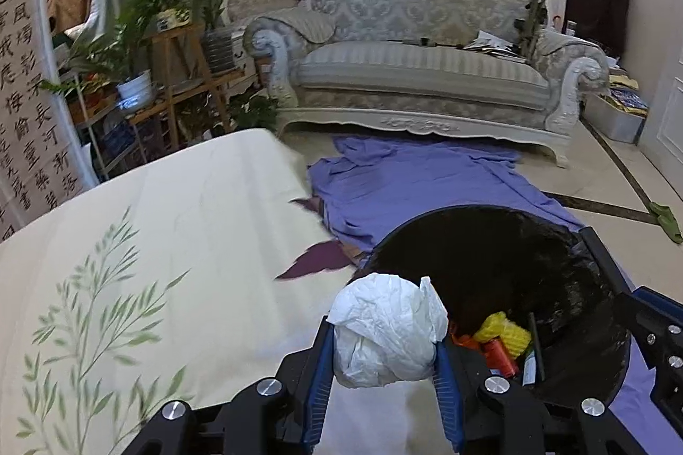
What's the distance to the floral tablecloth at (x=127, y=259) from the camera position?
Roughly 210 mm
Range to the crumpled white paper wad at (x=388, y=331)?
Roughly 99 mm
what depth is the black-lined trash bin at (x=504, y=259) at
Roughly 378 mm
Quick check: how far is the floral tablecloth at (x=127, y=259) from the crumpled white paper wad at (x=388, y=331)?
Roughly 241 mm
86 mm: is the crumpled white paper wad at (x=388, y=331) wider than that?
No
